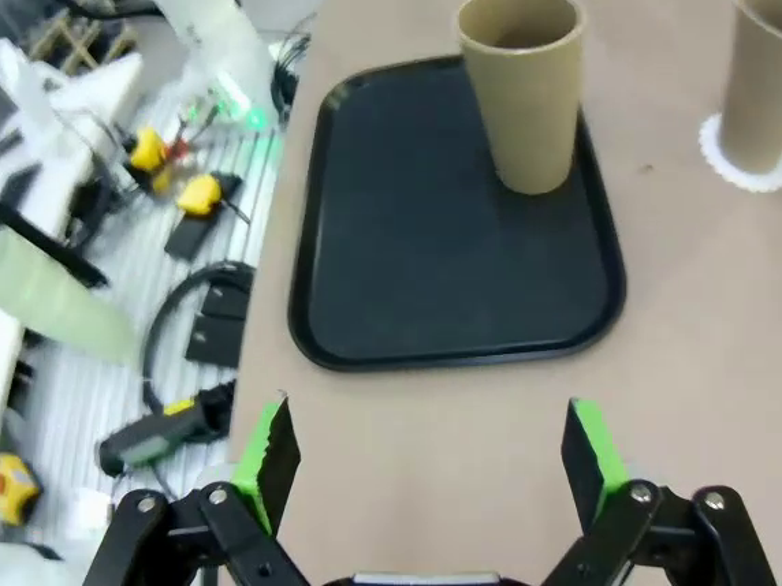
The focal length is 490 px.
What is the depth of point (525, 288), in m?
0.37
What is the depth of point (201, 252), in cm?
66.4
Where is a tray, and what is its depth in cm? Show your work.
Pixel: (429, 245)
Opposite edges: (303, 218), (608, 204)
Span in pixels = sqrt((608 - 303)**2 + (218 - 204)**2) = 305 px
Real span ~ 26.3 cm
Distance = focal length * real span / span in pixels = 490 * 26.3 / 305 = 42.3 cm
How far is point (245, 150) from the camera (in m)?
0.74
